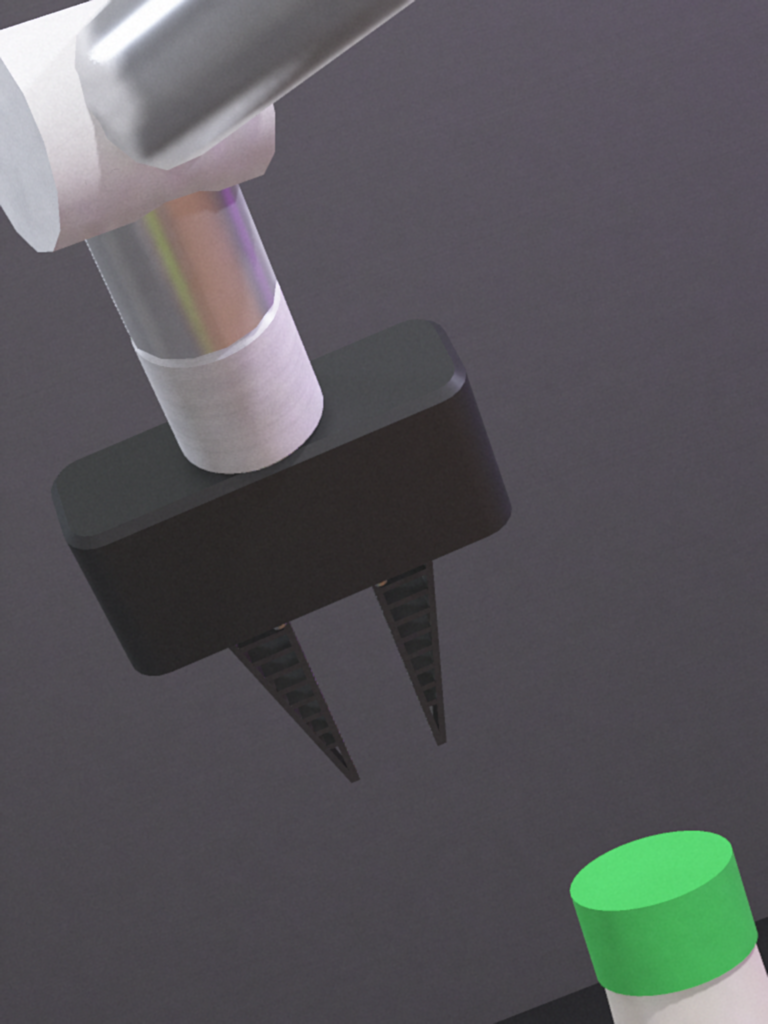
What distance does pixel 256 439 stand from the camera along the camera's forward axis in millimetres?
701

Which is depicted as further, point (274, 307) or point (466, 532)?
point (466, 532)

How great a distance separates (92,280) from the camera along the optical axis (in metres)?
2.539

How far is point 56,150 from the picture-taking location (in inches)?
24.01

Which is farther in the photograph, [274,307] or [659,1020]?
[274,307]

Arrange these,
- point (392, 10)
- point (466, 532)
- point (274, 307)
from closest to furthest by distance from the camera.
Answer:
point (392, 10)
point (274, 307)
point (466, 532)

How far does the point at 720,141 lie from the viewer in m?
2.645

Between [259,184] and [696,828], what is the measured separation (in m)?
0.883

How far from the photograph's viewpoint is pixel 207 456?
708 millimetres

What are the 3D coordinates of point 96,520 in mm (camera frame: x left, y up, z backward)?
(84, -2, -717)

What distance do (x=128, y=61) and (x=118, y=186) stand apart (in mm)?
43

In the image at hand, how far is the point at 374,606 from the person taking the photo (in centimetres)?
266.1

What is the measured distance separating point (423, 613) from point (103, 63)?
252 mm

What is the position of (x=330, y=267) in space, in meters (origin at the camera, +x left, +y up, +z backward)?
(0.057, 0.258, -2.585)

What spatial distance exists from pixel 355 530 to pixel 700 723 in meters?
2.069

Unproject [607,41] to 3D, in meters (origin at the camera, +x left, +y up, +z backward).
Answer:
(-0.238, 0.500, -2.601)

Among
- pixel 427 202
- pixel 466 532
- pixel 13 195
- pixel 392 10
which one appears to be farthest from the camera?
pixel 427 202

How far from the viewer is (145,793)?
2.648 meters

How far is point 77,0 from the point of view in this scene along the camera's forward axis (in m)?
2.485

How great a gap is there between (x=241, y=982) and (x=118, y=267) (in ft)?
6.999

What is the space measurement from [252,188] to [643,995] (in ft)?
7.130

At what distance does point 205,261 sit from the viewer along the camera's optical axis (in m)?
0.658
